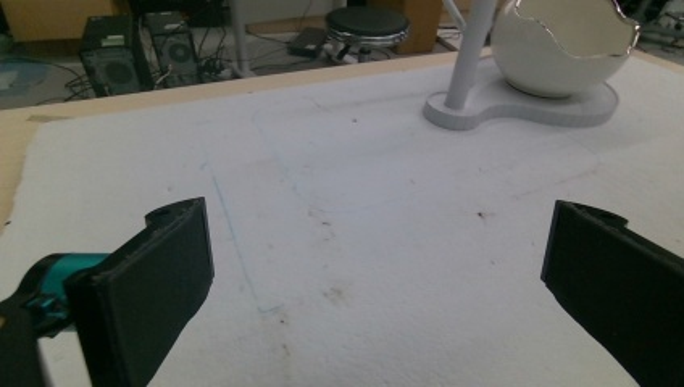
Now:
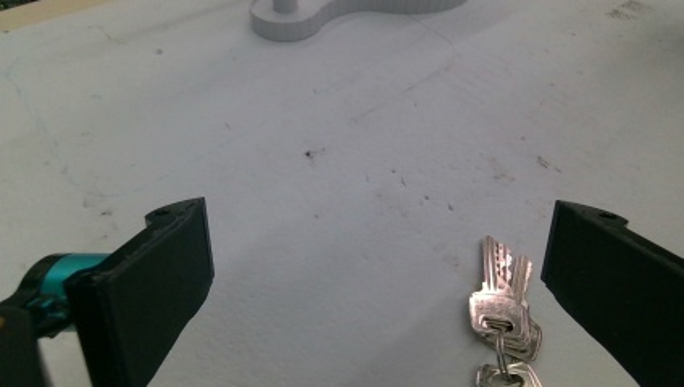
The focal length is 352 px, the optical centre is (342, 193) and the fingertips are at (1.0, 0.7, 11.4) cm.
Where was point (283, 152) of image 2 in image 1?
[459, 209]
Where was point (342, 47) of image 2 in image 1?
[499, 141]
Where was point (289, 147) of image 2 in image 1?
[463, 206]
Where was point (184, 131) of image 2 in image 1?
[379, 178]
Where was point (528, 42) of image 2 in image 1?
[671, 163]
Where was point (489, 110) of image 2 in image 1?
[639, 212]
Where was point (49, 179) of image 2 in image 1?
[283, 192]
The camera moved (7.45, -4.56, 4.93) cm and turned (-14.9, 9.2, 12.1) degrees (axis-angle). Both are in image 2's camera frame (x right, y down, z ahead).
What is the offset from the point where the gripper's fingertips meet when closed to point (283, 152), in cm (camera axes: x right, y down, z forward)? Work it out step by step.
Match in image 1: (459, 209)
Lens distortion: small
Corrected for the turn = (459, 209) rotated by (14.9, -9.2, -12.1) degrees = (393, 99)
Parallax in x = 393 − 283 = 110 px
Pixels from centre = 393 − 342 = 51 px
Depth = (focal length × move right − pixels from centre × move ahead) / parallax = (352 × 7.45 − 51 × 4.93) / 110 = (2622.4 − 251.43) / 110 = 2370.97 / 110 = 21.6 cm
Right of the camera = (x − centre x) × depth / focal length = (283 − 342) × 21.6 / 352 = -3.6 cm
Down from the camera = (y − centre y) × depth / focal length = (152 − 193) × 21.6 / 352 = -2.5 cm
Offset = (right, down, depth) − fingertips = (-3.6, -2.5, 21.6) − (1.0, 0.7, 11.4) = (-4.6, -3.2, 10.2) cm
If I closed now, would that point be between the fingertips? no
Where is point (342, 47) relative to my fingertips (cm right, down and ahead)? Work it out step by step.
Match in image 1: (499, 141)
Lens distortion: small
Corrected for the turn = (499, 141) rotated by (14.9, -9.2, -12.1) degrees = (421, 20)
Parallax in x = 421 − 342 = 79 px
Pixels from centre = 421 − 342 = 79 px
Depth = (focal length × move right − pixels from centre × move ahead) / parallax = (352 × 7.45 − 79 × 4.93) / 79 = (2622.4 − 389.47) / 79 = 2232.93 / 79 = 28.3 cm
Right of the camera = (x − centre x) × depth / focal length = (342 − 342) × 28.3 / 352 = 0.0 cm
Down from the camera = (y − centre y) × depth / focal length = (47 − 193) × 28.3 / 352 = -11.7 cm
Offset = (right, down, depth) − fingertips = (0.0, -11.7, 28.3) − (1.0, 0.7, 11.4) = (-1.0, -12.4, 16.9) cm
If I closed now, would that point be between the fingertips? no
